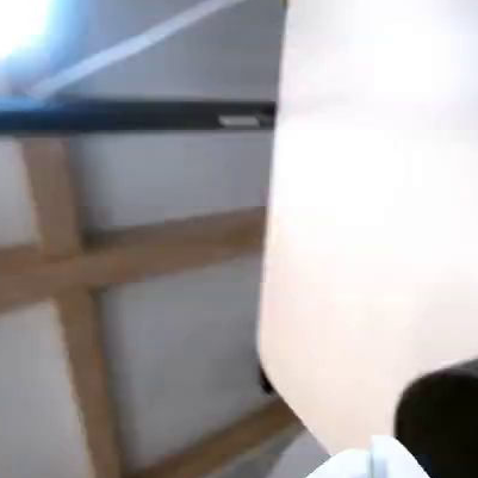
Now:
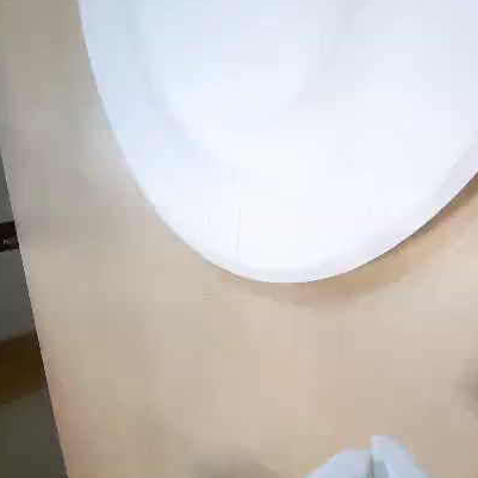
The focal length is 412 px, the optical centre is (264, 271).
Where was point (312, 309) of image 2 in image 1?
out of view
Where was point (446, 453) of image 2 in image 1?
out of view
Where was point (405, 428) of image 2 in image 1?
out of view
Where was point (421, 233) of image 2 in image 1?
out of view
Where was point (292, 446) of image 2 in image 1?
out of view
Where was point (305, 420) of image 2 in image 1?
out of view
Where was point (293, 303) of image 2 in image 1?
out of view
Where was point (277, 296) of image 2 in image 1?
out of view
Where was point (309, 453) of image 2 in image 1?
out of view
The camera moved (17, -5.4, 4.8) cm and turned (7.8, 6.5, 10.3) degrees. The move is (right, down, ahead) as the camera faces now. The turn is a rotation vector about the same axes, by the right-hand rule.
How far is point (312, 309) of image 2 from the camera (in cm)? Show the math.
Same point in image 1: out of view, so can't triangulate
Depth ≈ 13.2 cm
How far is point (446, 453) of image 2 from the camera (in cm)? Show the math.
Same point in image 1: out of view, so can't triangulate
Depth ≈ 11.5 cm
